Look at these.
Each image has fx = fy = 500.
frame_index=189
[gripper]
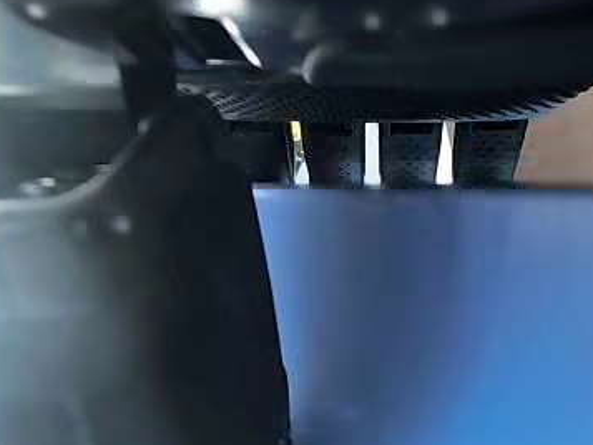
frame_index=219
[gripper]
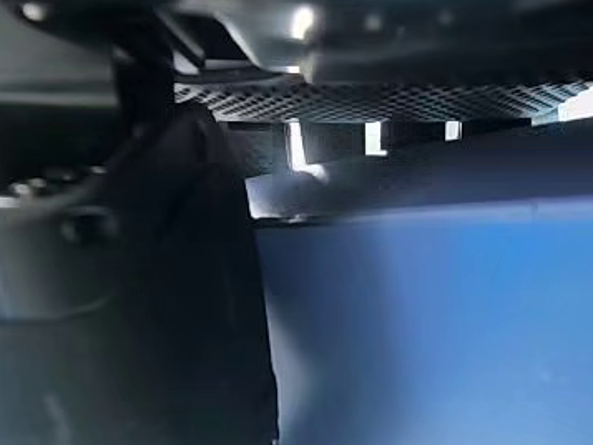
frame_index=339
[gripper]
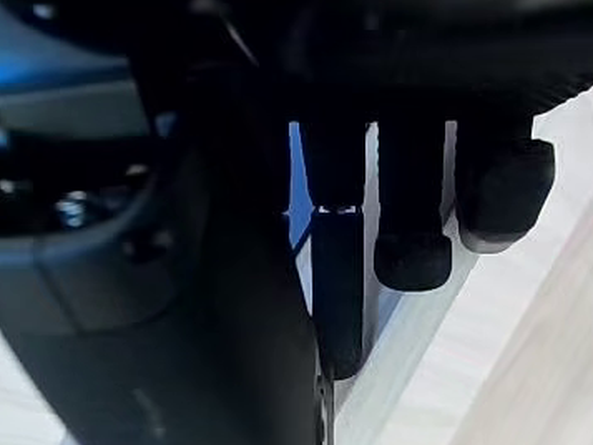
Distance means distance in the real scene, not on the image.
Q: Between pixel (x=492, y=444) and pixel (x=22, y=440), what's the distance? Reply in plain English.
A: About 0.412 meters apart.
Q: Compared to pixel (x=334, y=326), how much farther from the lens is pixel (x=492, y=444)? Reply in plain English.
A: Approximately 0.323 meters.
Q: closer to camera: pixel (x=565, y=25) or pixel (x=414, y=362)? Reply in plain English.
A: The closer one is pixel (x=565, y=25).
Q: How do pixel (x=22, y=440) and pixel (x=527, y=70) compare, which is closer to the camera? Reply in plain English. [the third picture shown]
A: That's pixel (x=527, y=70).
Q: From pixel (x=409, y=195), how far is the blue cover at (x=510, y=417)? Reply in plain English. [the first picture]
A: It comes to 0.050 meters.
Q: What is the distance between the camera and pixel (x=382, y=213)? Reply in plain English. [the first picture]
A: It's about 0.092 meters away.
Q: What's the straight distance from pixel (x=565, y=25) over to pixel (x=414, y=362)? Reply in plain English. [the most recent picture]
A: Around 0.098 meters.
